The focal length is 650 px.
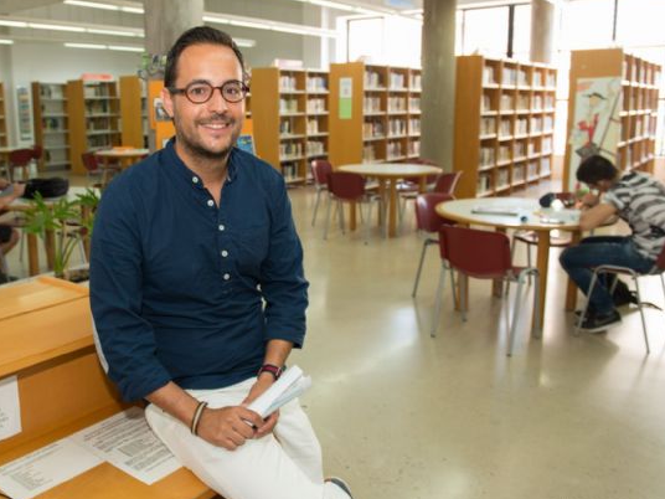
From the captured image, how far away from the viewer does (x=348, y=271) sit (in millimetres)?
6028

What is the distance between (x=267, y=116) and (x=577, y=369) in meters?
8.18

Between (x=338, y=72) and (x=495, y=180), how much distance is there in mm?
3005

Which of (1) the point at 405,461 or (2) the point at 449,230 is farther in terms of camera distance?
(2) the point at 449,230

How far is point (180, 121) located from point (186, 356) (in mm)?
627

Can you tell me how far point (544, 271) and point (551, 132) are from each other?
29.2 feet

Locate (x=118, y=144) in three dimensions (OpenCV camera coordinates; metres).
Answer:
(-5.14, -2.52, 15.50)

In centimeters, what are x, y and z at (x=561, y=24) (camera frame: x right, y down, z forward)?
(476, -469, 1371)

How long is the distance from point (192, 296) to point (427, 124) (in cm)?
789

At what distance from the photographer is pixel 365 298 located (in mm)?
5177

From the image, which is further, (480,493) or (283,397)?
(480,493)

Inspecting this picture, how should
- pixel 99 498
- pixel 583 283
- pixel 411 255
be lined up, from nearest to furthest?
pixel 99 498 → pixel 583 283 → pixel 411 255

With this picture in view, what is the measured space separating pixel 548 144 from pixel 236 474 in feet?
39.9

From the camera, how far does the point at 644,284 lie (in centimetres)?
561

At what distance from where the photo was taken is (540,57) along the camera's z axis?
41.4ft

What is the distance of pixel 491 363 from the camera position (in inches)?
153

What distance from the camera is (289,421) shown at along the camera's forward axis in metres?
1.78

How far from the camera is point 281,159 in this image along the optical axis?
11.2m

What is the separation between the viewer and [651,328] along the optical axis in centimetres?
454

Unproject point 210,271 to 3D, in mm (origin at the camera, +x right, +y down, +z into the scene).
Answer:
(-326, 58, 1727)

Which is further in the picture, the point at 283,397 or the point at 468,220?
the point at 468,220

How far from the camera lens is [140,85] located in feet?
42.7

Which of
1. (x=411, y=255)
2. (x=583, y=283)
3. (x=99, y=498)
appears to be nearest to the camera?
(x=99, y=498)
